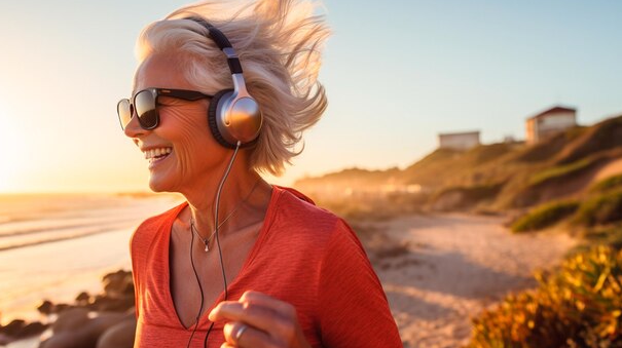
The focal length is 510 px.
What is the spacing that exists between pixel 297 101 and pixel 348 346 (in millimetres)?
866

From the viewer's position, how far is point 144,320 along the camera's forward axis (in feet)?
5.65

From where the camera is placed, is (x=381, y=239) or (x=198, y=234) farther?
(x=381, y=239)

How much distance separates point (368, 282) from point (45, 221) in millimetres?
29189

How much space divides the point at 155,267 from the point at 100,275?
39.1ft

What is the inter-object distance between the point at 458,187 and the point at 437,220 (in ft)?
30.2

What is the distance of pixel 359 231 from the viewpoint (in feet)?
62.2

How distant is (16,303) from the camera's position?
410 inches

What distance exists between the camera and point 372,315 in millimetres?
1415

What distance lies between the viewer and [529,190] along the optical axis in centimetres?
2703

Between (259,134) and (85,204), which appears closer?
(259,134)

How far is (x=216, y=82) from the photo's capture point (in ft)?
5.55

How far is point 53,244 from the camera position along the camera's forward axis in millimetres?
18083

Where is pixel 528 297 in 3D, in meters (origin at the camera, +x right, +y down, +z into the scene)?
(2.03, 1.15, 4.76)

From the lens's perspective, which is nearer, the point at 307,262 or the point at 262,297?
the point at 262,297

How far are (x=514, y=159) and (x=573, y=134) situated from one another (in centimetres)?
477

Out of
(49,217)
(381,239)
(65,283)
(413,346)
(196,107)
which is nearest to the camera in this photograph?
(196,107)

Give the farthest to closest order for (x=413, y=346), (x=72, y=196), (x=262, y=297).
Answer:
(x=72, y=196) > (x=413, y=346) > (x=262, y=297)

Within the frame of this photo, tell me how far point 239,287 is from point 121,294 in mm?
9931

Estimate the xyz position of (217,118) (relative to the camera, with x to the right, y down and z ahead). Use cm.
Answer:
(-30, -18, 162)

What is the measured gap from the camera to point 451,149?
74288 mm

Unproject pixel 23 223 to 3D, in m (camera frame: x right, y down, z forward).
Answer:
(-14.60, 2.50, 26.05)

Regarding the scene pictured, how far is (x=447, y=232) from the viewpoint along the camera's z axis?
1850cm
